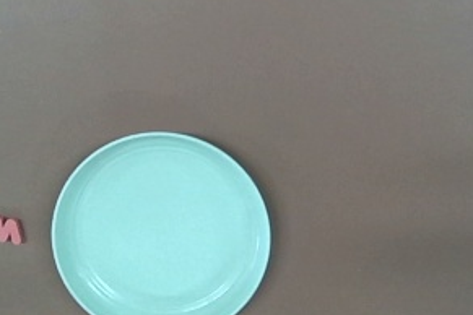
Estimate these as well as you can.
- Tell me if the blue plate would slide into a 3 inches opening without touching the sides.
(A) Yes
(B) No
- (B) No
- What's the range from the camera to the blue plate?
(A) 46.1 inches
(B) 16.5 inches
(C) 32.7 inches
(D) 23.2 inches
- (D) 23.2 inches
